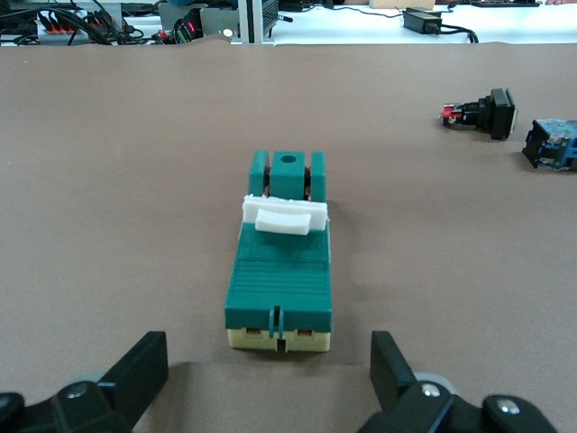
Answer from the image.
> Does the switch lie closer than 9.2 centimeters to the tips of the claw? Answer yes or no.
yes
